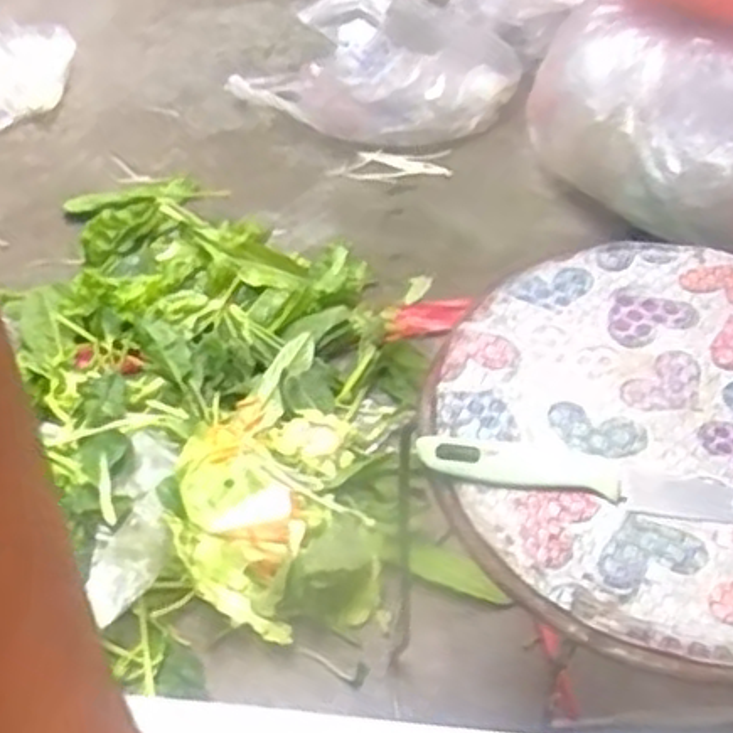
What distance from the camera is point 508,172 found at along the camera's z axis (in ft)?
4.58

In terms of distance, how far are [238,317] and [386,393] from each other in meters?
0.18

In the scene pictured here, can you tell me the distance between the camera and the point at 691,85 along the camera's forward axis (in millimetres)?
1149

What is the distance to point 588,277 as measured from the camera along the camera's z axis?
70.8cm

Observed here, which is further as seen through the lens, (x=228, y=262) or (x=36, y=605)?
(x=228, y=262)

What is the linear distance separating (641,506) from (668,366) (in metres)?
0.12

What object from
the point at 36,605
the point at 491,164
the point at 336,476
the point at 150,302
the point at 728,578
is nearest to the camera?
the point at 36,605

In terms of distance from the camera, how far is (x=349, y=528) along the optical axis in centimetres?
92.1

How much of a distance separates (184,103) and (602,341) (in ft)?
3.28

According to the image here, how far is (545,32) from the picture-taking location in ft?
4.85

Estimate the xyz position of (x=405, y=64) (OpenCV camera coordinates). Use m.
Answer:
(0.052, -0.404, 1.359)

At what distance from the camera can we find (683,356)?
0.66 m

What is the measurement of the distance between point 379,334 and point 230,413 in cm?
20.8

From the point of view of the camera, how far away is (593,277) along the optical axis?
711 millimetres

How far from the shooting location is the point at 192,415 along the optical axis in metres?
1.01

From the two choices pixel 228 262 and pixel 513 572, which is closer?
pixel 513 572

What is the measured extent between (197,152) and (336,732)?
1193mm

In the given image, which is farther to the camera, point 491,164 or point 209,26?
point 209,26

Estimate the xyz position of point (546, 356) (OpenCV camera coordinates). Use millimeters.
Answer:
(115, -6, 646)

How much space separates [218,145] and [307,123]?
13.1cm

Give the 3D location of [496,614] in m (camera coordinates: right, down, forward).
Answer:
(0.112, 0.213, 0.881)

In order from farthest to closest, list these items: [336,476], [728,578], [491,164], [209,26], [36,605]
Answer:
[209,26], [491,164], [336,476], [728,578], [36,605]

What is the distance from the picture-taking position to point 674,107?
1.16m
